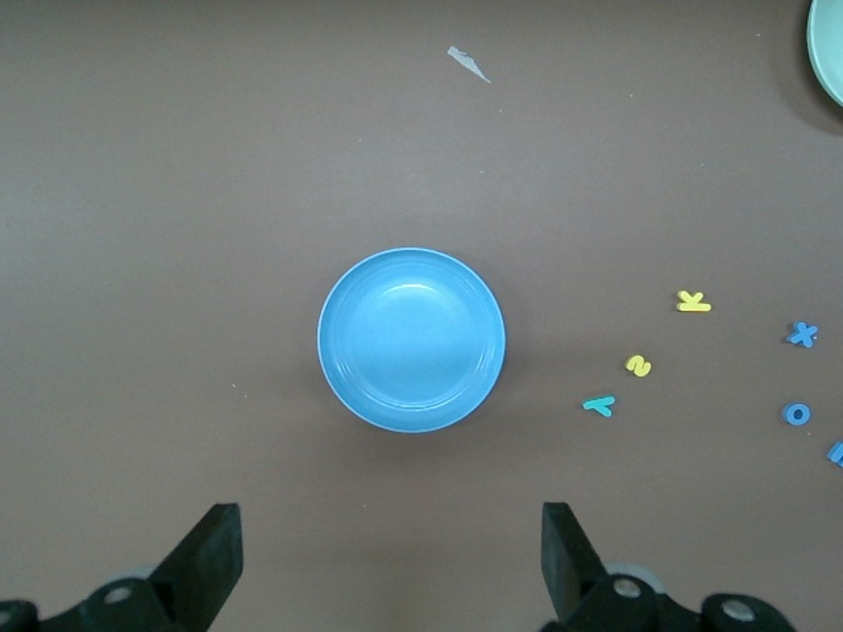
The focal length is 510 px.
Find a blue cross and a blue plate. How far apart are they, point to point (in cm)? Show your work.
Blue cross: pixel (804, 335), depth ≈ 54.9 cm
Blue plate: pixel (411, 336), depth ≈ 55.5 cm
Difference across the image ≈ 42.6 cm
Depth difference = 55.5 − 54.9 = 0.6 cm
Distance = √(difference across the image² + depth difference²) = √(42.6² + 0.6²) = 42.6 cm
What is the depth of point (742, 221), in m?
0.538
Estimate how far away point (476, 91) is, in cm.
52.8
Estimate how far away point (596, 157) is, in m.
0.534
